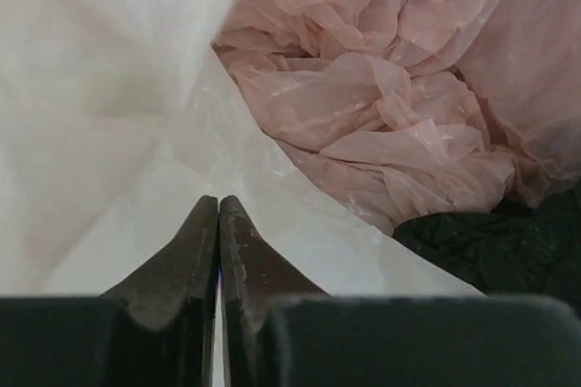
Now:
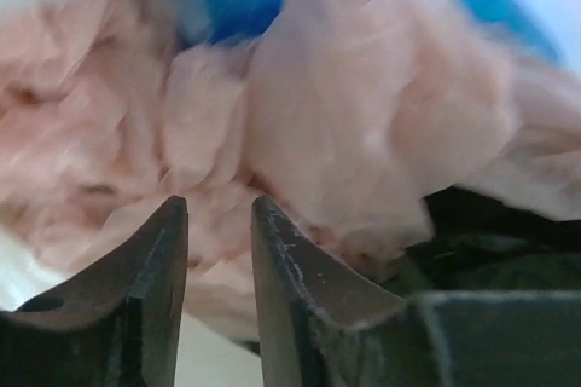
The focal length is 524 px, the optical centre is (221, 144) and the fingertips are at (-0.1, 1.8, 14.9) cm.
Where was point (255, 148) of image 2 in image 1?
[479, 46]
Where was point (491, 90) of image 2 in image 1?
out of view
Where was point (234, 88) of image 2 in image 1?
out of view
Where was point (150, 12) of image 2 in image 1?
out of view
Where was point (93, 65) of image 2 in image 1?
out of view
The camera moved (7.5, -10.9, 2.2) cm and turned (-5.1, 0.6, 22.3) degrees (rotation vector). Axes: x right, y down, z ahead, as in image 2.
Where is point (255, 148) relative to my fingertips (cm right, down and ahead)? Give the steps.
In image 1: (479, 46)
Lens distortion: small
Without the rotation = (479, 46) rotated by (5.1, -0.6, -22.3) degrees = (413, -94)
Disparity in y = -94 − 148 = -242 px
Pixels from centre = -94 − 144 = -238 px
Depth = (focal length × move down − pixels from centre × move ahead) ÷ disparity = (524 × (-10.9) − (-238) × 2.2) ÷ (-242) = (-5711.6 − (-523.6)) ÷ (-242) = -5188 ÷ (-242) = 21.4 cm
Right of the camera = (x − centre x) × depth ÷ focal length = (255 − 221) × 21.4 ÷ 524 = 1.4 cm
Down from the camera = (y − centre y) × depth ÷ focal length = (148 − 144) × 21.4 ÷ 524 = 0.2 cm
From the fingertips = (right, down, depth) − fingertips = (1.4, 0.2, 21.4) − (-0.1, 1.8, 14.9) = (1.5, -1.6, 6.5) cm
Is that point where the fingertips would close? no
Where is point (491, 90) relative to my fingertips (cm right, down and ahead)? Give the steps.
In image 1: out of view, so can't triangulate
Depth by eye ≈ 16.4 cm
Right of the camera = (x − centre x) × depth ÷ focal length = (491 − 221) × 16.4 ÷ 524 = 8.5 cm
Down from the camera = (y − centre y) × depth ÷ focal length = (90 − 144) × 16.4 ÷ 524 = -1.7 cm
From the fingertips = (right, down, depth) − fingertips = (8.5, -1.7, 16.4) − (-0.1, 1.8, 14.9) = (8.6, -3.5, 1.5) cm
Is that point where the fingertips would close? no
